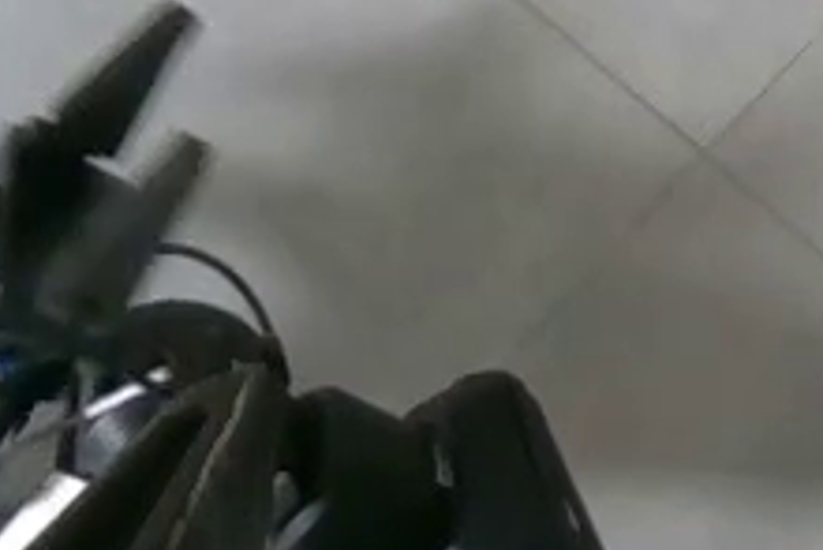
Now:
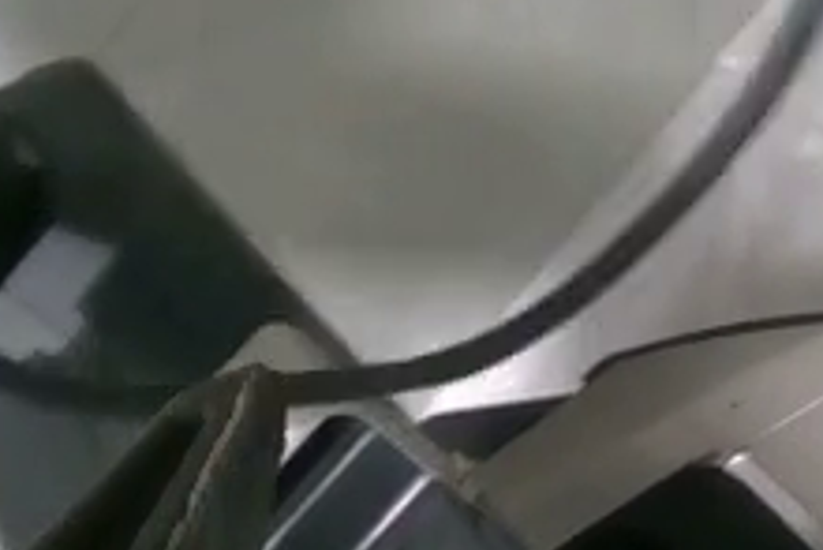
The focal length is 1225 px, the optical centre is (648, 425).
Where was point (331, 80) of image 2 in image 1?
[753, 345]
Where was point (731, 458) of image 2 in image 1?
out of view
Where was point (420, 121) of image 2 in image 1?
out of view
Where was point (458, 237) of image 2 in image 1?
out of view
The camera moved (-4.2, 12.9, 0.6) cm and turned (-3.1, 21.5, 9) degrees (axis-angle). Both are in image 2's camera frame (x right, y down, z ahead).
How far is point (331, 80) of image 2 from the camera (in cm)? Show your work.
Match in image 1: (753, 345)
Lens distortion: small
Corrected for the turn = (753, 345) rotated by (3.1, -21.5, -9) degrees = (264, 294)
Disparity in y = 294 − 80 = 214 px
Pixels from centre = 294 − 425 = -131 px
Depth = (focal length × move down − pixels from centre × move ahead) / disparity = (1225 × 12.9 − (-131) × 0.6) / 214 = (15802.5 − (-78.6)) / 214 = 15881.1 / 214 = 74.2 cm
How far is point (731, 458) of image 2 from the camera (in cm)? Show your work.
Match in image 1: out of view, so can't triangulate
Depth ≈ 58.0 cm
